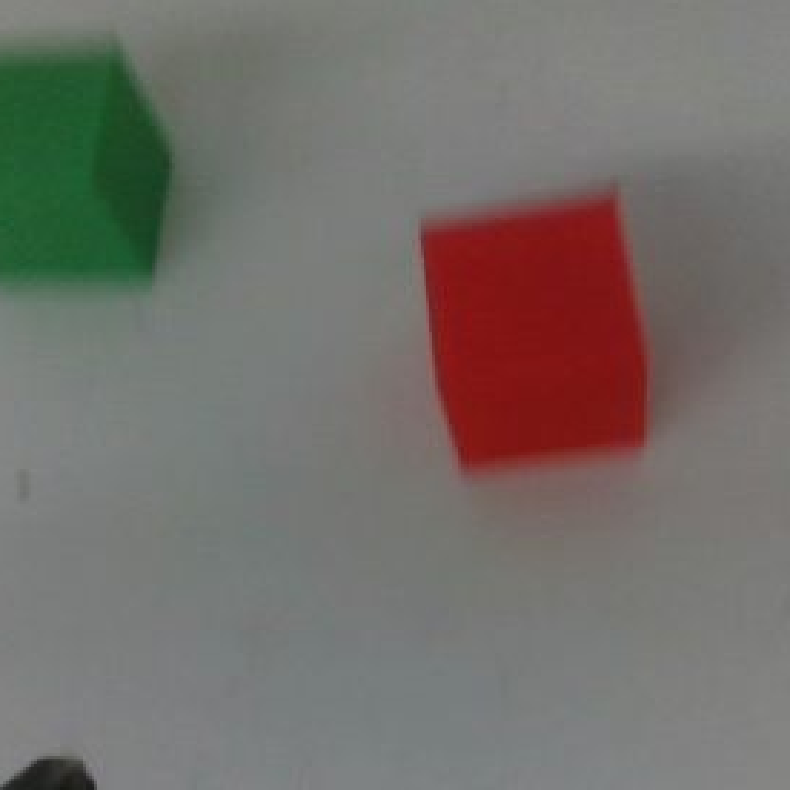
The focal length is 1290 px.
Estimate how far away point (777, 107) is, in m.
0.377
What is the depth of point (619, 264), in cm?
30.2
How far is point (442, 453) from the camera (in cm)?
34.8
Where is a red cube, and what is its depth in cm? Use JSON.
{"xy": [533, 333], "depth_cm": 29.8}
